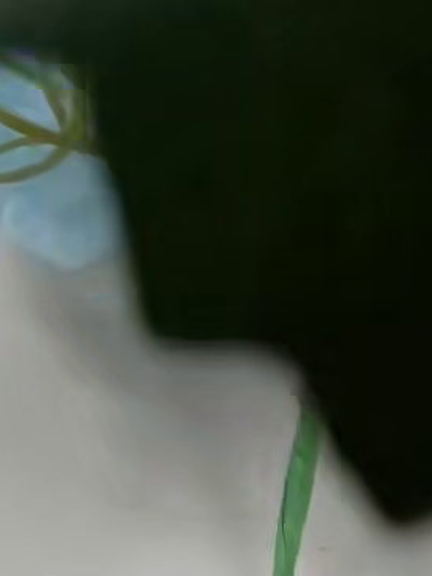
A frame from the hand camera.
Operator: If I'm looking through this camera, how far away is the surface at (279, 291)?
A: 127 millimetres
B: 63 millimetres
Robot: A
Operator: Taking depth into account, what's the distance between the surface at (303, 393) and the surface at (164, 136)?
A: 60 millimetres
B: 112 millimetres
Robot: A
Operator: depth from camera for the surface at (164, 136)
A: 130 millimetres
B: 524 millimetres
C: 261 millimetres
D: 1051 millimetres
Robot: A
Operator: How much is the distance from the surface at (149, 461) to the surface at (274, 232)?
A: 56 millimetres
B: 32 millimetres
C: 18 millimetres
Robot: A
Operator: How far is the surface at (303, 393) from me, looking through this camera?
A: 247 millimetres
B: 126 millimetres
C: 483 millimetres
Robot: B
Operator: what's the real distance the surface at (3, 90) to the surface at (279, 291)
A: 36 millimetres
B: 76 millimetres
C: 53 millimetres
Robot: B
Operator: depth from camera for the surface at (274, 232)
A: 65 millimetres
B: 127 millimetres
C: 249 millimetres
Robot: B
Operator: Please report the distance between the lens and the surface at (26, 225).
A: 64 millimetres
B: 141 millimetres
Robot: B
